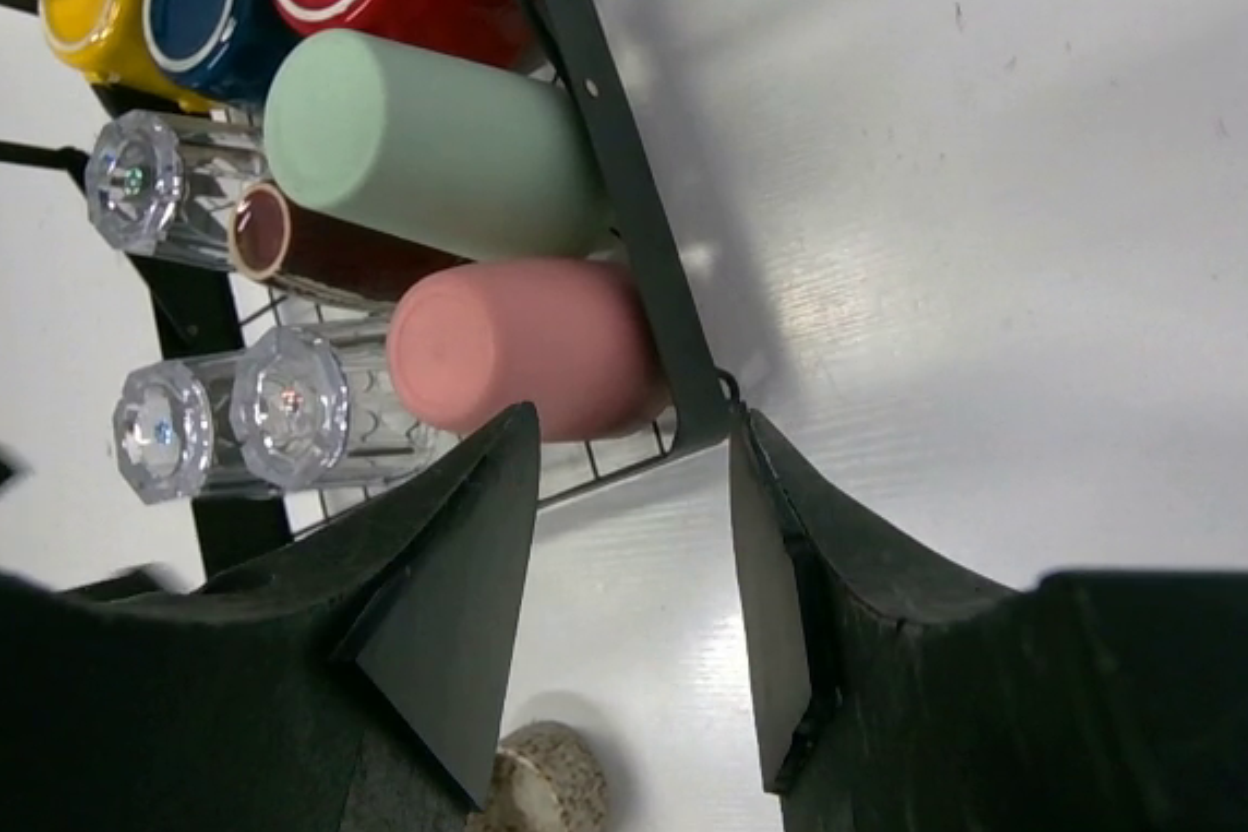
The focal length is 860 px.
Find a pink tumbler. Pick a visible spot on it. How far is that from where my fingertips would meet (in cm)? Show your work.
Where the fingertips would meet: at (630, 428), depth ≈ 14.9 cm
Pink tumbler: at (548, 335), depth ≈ 29.1 cm
Ahead = object depth - fingertip depth = 29.1 - 14.9 = 14.2 cm
Right of the fingertips ≈ -3.3 cm
Down from the fingertips ≈ -1.4 cm
Straight-line distance = sqrt(ahead^2 + right^2 + down^2) = sqrt(14.2^2 + (-3.3)^2 + (-1.4)^2) = 14.6 cm
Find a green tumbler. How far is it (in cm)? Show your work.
Location: (417, 145)
Edge pixels: (418, 240), (465, 63)
Size in pixels = sqrt((465 - 418)^2 + (240 - 63)^2) = 183 px
Actual size ≈ 6.5 cm
Depth = focal length * actual size / size in pixels = 860 * 6.5 / 183 = 30.5 cm
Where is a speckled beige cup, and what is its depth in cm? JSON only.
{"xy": [548, 795], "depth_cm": 41.0}
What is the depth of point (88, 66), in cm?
43.6
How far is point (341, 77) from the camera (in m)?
0.278
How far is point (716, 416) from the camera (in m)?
0.333
